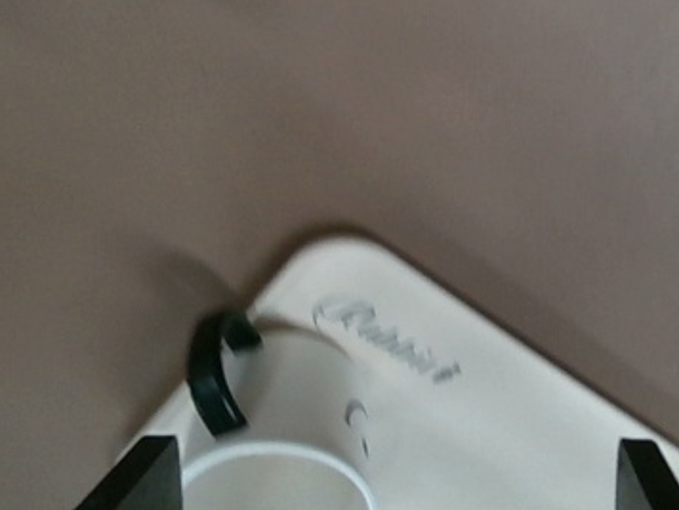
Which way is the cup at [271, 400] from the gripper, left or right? Confirmed: left.
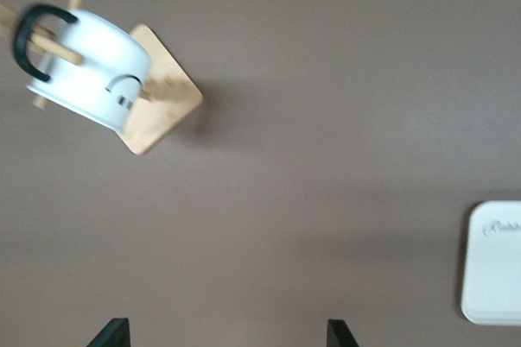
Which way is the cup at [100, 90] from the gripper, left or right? Confirmed: left.
